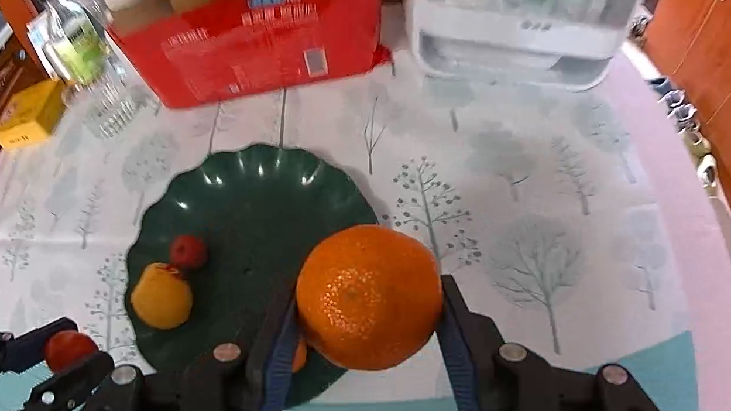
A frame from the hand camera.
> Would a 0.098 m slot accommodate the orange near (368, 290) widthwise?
yes
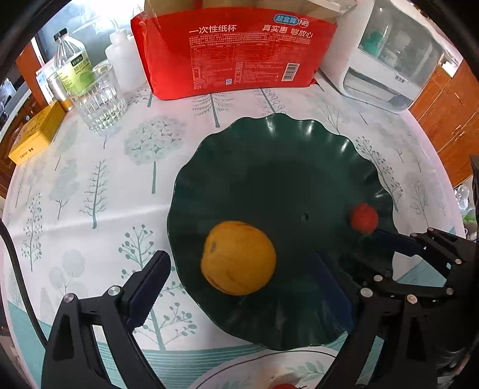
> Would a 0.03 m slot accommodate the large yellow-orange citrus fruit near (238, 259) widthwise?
no
